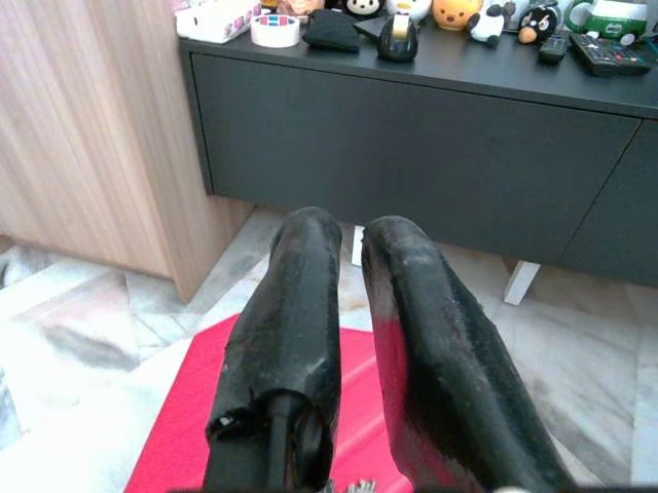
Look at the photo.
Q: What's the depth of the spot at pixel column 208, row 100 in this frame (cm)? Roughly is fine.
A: From the lens, the spot at pixel column 208, row 100 is about 80 centimetres away.
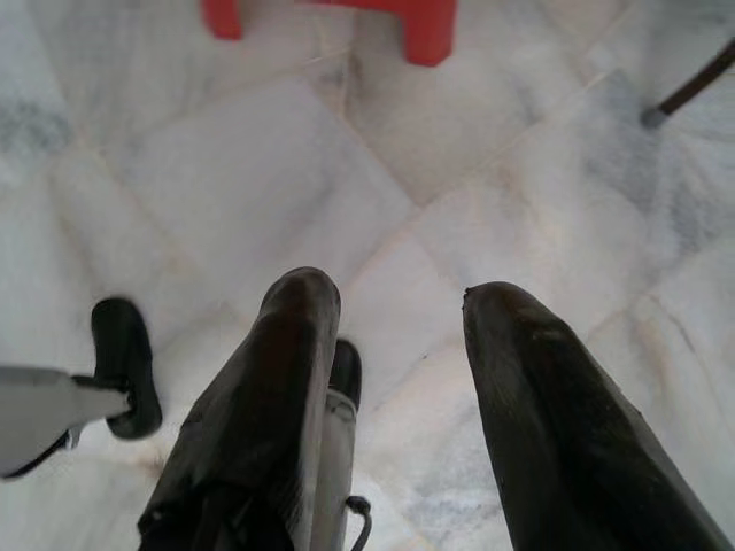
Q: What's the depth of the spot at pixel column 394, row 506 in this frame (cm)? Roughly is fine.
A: From the lens, the spot at pixel column 394, row 506 is about 63 centimetres away.
